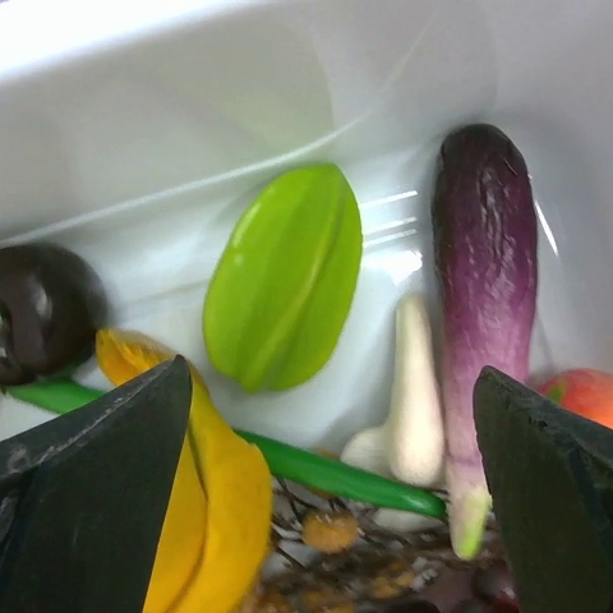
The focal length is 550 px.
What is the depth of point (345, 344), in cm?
25.7
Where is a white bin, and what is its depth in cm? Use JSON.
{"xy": [88, 124], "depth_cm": 15.4}
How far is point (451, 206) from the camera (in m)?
0.223
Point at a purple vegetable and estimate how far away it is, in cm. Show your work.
Location: (483, 201)
Opposite edges: (442, 343), (530, 338)
Apparent size = √((530 − 442)² + (343 − 338)²) = 88 px
True size ≈ 3.4 cm
Depth = focal length × true size / apparent size = 550 × 3.4 / 88 = 21.2 cm
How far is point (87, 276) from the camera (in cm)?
22.9
